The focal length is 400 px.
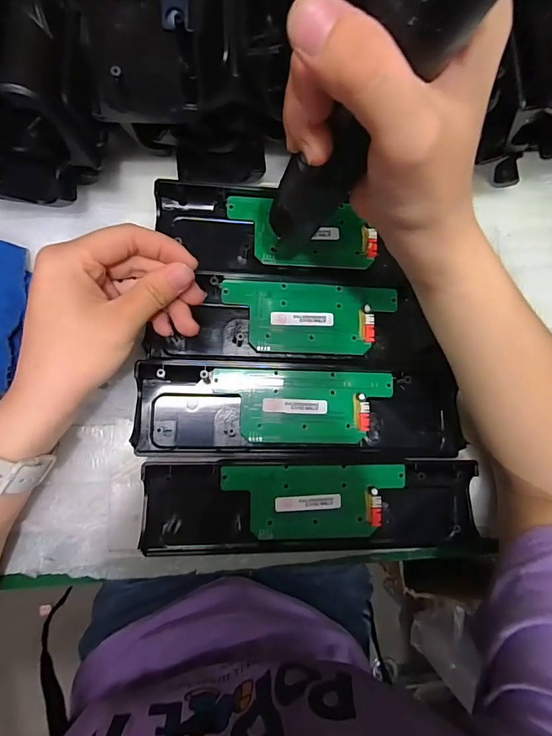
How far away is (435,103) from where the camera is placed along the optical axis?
0.443 ft

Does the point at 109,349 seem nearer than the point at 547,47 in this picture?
Yes

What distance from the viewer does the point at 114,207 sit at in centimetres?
31.5

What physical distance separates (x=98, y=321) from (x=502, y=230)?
0.338 m

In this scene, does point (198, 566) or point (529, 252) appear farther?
point (529, 252)

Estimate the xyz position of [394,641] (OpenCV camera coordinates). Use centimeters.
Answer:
(31.0, 71.2, 104.9)

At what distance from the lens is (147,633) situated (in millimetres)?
395

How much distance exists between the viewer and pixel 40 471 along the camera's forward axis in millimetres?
237

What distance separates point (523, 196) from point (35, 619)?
1.274 meters

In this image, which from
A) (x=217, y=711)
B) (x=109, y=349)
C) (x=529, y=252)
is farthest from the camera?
(x=529, y=252)

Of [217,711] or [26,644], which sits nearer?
[217,711]

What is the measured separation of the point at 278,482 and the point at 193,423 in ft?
0.252

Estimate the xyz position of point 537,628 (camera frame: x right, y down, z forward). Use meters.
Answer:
(0.143, 0.142, 0.219)

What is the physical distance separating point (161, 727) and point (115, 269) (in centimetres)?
28.3

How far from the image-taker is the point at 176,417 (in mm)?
301

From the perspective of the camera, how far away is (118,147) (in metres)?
0.321

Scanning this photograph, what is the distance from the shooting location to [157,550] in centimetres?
28.8

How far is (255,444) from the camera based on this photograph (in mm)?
303

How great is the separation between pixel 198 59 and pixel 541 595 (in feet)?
1.227

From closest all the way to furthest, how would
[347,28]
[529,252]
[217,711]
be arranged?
1. [347,28]
2. [217,711]
3. [529,252]

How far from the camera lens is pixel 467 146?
156 mm

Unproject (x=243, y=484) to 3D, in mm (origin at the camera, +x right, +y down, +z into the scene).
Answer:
(-24, 84, 292)

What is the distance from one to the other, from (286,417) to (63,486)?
167mm
